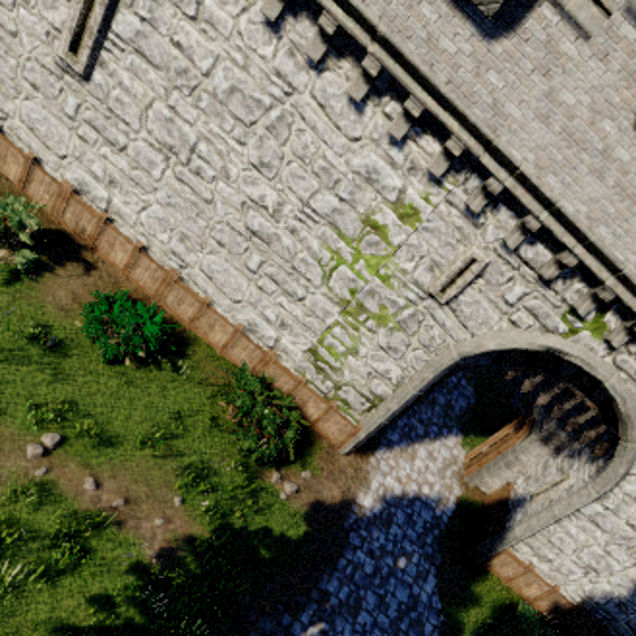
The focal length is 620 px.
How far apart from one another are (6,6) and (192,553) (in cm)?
1166

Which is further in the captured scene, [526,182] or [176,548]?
[176,548]

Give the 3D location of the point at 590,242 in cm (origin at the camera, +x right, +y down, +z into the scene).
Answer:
(503, -133, 1121)

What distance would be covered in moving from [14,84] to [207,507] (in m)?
10.1

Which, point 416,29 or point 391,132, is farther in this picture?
point 391,132

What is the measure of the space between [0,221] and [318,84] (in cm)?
741

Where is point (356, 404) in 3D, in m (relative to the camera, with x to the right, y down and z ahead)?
(1.04, 2.30, 15.60)

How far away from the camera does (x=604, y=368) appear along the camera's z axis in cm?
1252

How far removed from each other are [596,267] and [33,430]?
1115cm

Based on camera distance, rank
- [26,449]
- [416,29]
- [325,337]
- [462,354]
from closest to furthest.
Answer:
1. [416,29]
2. [26,449]
3. [462,354]
4. [325,337]

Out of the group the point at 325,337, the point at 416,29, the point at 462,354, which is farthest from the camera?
the point at 325,337

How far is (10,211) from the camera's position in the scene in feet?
46.2

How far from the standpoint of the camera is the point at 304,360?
51.0ft

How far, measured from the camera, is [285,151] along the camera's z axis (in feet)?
43.6

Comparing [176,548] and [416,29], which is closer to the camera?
[416,29]

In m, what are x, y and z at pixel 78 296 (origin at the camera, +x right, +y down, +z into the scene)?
(-5.42, -0.35, 15.00)

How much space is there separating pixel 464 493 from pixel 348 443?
4.69m

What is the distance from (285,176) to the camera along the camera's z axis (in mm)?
13540

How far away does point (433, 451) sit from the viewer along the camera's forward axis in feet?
60.8

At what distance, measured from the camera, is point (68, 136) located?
15.1 meters

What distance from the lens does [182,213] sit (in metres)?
14.9

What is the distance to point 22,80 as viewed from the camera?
14.8 m

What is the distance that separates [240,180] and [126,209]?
3194mm
